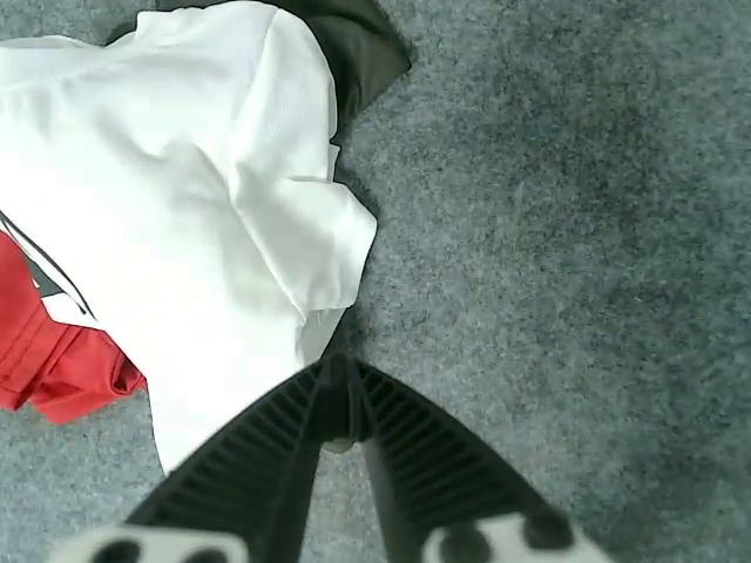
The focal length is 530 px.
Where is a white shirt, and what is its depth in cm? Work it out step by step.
Pixel: (168, 155)
Edge pixels: (62, 270), (333, 99)
Span in the image = sqrt((333 - 62)^2 + (270 - 99)^2) = 320 px
Physical span ≈ 12.5 cm
Distance = focal length * physical span / span in the image = 530 * 12.5 / 320 = 20.7 cm
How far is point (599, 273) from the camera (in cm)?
25.0
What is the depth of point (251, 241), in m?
0.207
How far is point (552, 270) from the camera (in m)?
0.252
